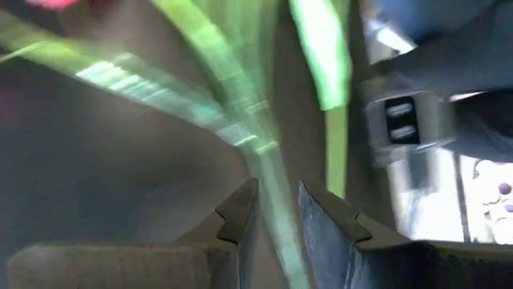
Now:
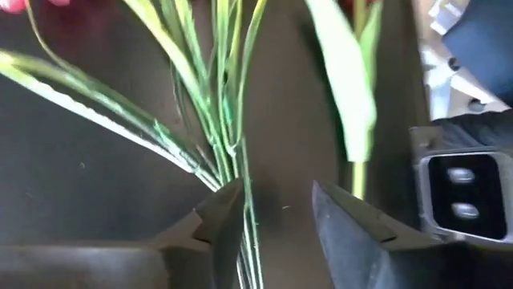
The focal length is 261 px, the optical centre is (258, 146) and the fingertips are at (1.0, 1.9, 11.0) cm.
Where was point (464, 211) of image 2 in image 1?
[398, 134]
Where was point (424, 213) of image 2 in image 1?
[373, 141]
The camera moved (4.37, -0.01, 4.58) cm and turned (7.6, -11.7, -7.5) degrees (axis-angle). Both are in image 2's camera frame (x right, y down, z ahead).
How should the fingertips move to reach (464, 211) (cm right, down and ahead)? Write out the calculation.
Same point in image 1: (398, 134)
Lens distortion: small, but there's too little parallax to triangulate reliably
Depth by eye ≈ 12.9 cm
Right of the camera ≈ 10.4 cm
Down from the camera ≈ 3.3 cm
Offset = (right, down, depth) − fingertips = (10.4, 3.3, 12.9) − (1.0, 1.9, 11.0) = (9.4, 1.4, 1.9) cm
If I closed now, would that point be between the fingertips? no
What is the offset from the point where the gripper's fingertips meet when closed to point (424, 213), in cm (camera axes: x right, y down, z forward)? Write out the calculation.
Same point in image 1: (373, 141)
Lens distortion: small
Without the rotation = (373, 141) rotated by (-7.6, 11.7, 7.5) degrees = (443, 198)
Shift in x = 443 − 424 = 19 px
Pixels from centre = 443 − 258 = 185 px
Depth = (focal length × move right − pixels from centre × move ahead) / shift = (261 × 4.37 − 185 × 4.58) / 19 = (1140.57 − 847.3) / 19 = 293.27 / 19 = 15.4 cm
Right of the camera = (x − centre x) × depth / focal length = (424 − 258) × 15.4 / 261 = 9.8 cm
Down from the camera = (y − centre y) × depth / focal length = (213 − 146) × 15.4 / 261 = 4.0 cm
Offset = (right, down, depth) − fingertips = (9.8, 4.0, 15.4) − (1.0, 1.9, 11.0) = (8.8, 2.1, 4.4) cm
If I closed now, would that point be between the fingertips? no
